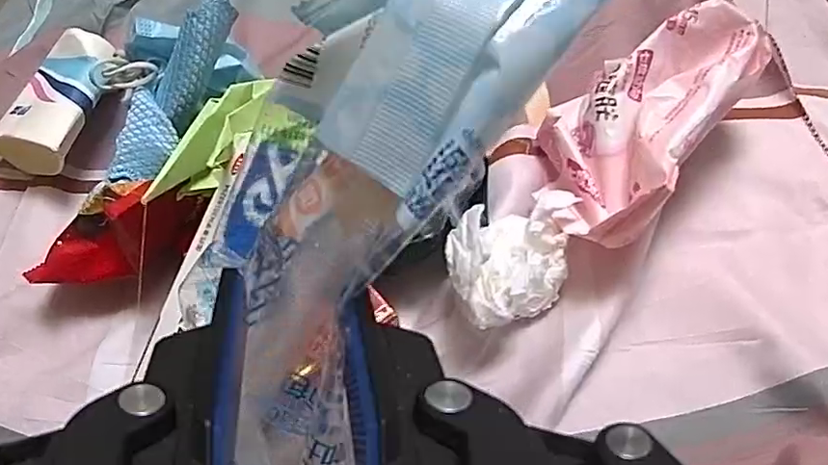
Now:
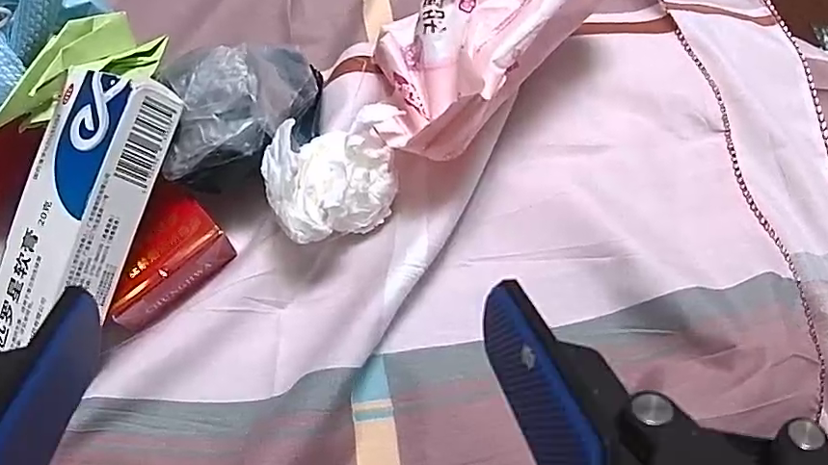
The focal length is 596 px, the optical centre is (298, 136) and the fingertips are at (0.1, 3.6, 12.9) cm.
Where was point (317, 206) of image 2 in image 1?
[501, 293]
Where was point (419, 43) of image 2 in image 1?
[590, 129]
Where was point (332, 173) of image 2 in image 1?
[514, 259]
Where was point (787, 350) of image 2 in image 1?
out of view
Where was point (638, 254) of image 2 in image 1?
[780, 336]
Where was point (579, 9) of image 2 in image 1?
[732, 97]
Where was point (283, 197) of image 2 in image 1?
[471, 283]
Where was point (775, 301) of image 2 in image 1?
out of view
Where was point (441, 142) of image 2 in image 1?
[619, 230]
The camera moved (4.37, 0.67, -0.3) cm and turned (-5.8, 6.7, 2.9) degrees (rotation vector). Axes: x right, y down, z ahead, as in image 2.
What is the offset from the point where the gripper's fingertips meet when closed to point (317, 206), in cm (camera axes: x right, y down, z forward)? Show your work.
Match in image 1: (501, 293)
Lens distortion: too large to triangulate
Depth ≈ 21.1 cm
Right of the camera = (x − centre x) × depth ÷ focal length = (317 − 298) × 21.1 ÷ 596 = 0.7 cm
Down from the camera = (y − centre y) × depth ÷ focal length = (206 − 136) × 21.1 ÷ 596 = 2.5 cm
Offset = (right, down, depth) − fingertips = (0.7, 2.5, 21.1) − (0.1, 3.6, 12.9) = (0.6, -1.1, 8.2) cm
Between the fingers? no
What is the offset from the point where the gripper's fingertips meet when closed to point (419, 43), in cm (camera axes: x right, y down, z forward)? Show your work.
Match in image 1: (590, 129)
Lens distortion: too large to triangulate
Depth ≈ 24.0 cm
Right of the camera = (x − centre x) × depth ÷ focal length = (419 − 298) × 24.0 ÷ 596 = 4.9 cm
Down from the camera = (y − centre y) × depth ÷ focal length = (43 − 136) × 24.0 ÷ 596 = -3.7 cm
Offset = (right, down, depth) − fingertips = (4.9, -3.7, 24.0) − (0.1, 3.6, 12.9) = (4.8, -7.3, 11.1) cm
Between the fingers? no
